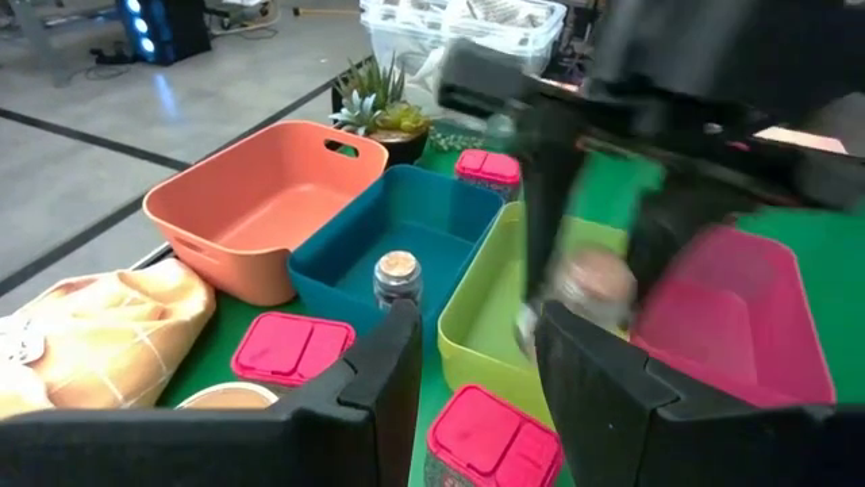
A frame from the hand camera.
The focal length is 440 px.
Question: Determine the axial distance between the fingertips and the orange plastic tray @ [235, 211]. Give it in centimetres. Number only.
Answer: 36

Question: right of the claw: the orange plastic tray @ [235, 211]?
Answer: no

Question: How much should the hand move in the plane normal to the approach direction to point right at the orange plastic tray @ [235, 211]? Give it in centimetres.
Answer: 23 left and 7 down

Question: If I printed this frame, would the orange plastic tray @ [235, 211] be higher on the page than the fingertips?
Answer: yes

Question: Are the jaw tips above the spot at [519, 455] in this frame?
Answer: yes

